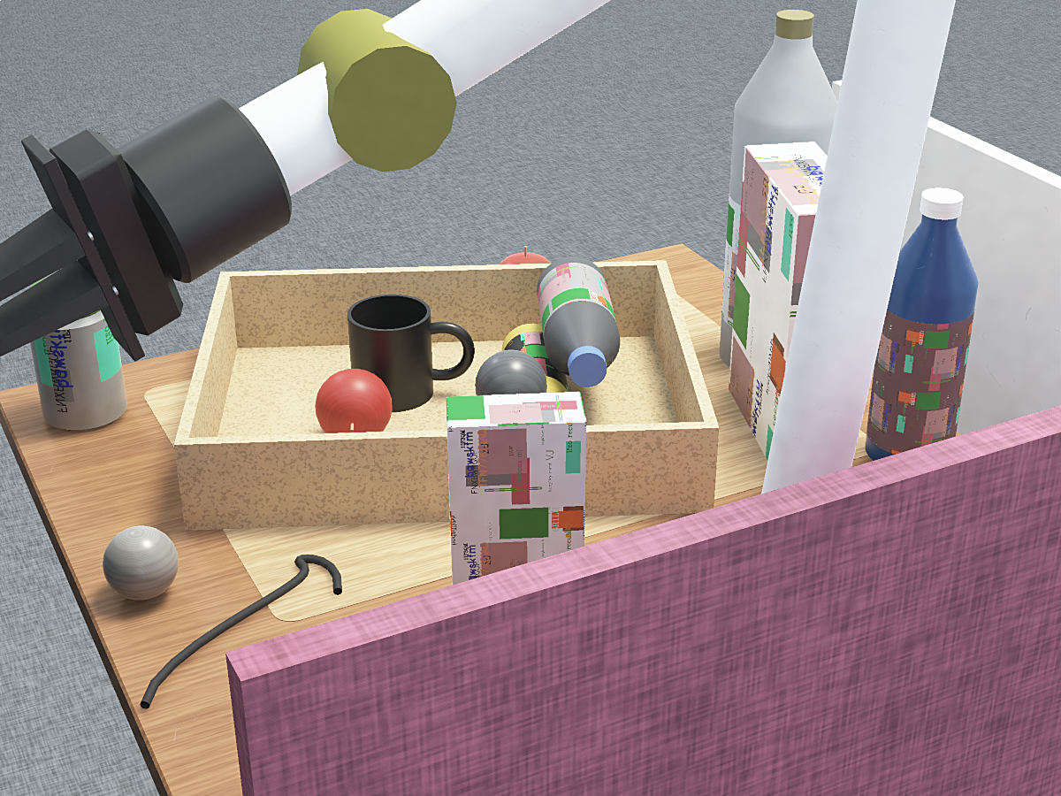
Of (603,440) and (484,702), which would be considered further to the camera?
(603,440)

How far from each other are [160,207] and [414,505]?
53.2 centimetres

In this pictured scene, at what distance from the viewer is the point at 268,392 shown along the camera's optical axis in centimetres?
137.3

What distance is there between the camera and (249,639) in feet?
3.539

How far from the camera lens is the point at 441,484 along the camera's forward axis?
1186mm

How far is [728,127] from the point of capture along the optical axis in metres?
4.254

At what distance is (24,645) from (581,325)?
54.32 inches

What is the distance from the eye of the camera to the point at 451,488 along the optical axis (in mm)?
982

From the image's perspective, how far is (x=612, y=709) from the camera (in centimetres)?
71.8

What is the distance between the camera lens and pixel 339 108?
28.73 inches

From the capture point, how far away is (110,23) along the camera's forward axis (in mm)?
5131

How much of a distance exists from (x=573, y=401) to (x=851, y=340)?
0.207m

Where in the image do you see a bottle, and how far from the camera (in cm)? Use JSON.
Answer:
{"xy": [577, 319], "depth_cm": 127.3}

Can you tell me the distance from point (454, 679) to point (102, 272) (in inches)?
9.48

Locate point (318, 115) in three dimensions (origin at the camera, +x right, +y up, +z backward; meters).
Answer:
(-0.098, 0.130, -0.732)

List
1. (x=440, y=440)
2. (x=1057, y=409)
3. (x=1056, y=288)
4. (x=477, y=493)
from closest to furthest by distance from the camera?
(x=1057, y=409), (x=477, y=493), (x=440, y=440), (x=1056, y=288)

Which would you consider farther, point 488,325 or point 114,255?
point 488,325

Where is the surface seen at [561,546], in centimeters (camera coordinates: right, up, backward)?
(2.0, -9.4, -100.9)
